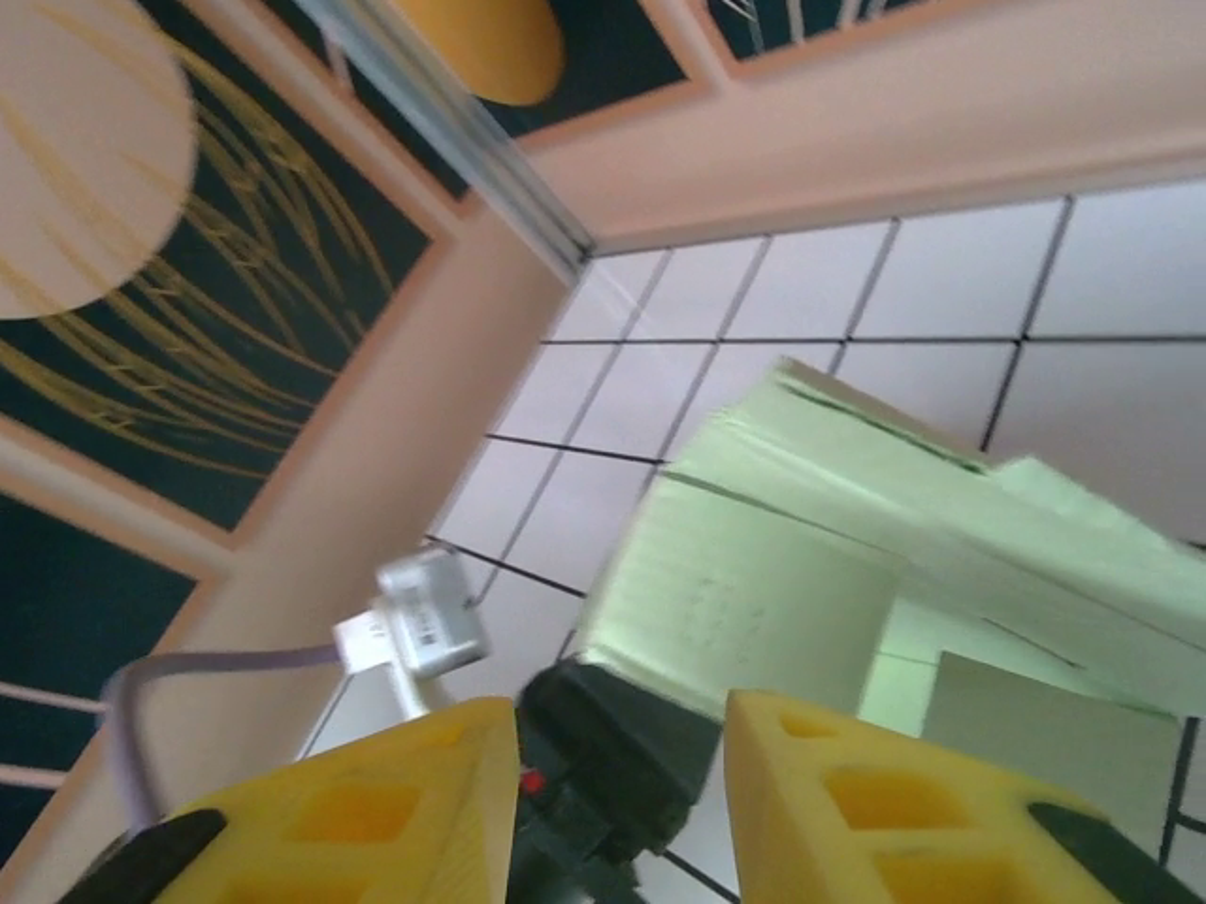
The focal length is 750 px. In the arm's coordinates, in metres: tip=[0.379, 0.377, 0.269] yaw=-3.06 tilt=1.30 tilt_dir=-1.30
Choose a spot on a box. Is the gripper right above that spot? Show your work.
Box: pixel (792, 567)
Where the gripper would land: below the image
Offset right in the image: about 0.016 m
Offset up in the image: about 0.038 m
Image right, in the arm's axes = (cos(yaw), sin(yaw)) = (cos(-3.06), sin(-3.06)) = (-0.997, -0.082)
Image up, in the arm's axes = (-sin(yaw), cos(yaw)) = (0.082, -0.997)
Move = offset right * image right + offset up * image up = 0.016 * (-0.997, -0.082) + 0.038 * (0.082, -0.997) = (-0.013, -0.039) m
New position = tip + move = (0.379, 0.377) + (-0.013, -0.039) = (0.366, 0.338) m
Distance to move = sqrt((-0.013)^2 + (-0.039)^2) = 0.041 m
Lined up (within 0.02 m)? 0.041 >= 0.02, so no
